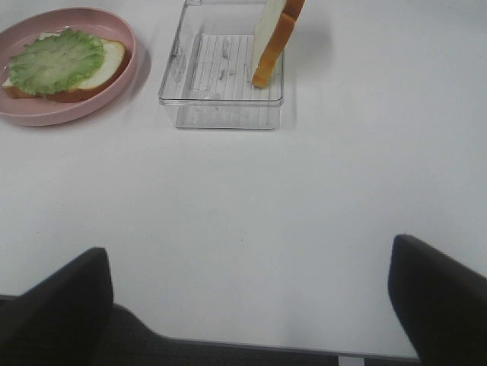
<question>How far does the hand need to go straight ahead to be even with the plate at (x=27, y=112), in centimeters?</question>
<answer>34.7 cm</answer>
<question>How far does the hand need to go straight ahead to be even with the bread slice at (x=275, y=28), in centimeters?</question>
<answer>31.3 cm</answer>
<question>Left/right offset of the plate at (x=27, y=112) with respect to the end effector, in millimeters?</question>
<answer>left 244 mm</answer>
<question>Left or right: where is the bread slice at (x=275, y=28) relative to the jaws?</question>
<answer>right</answer>
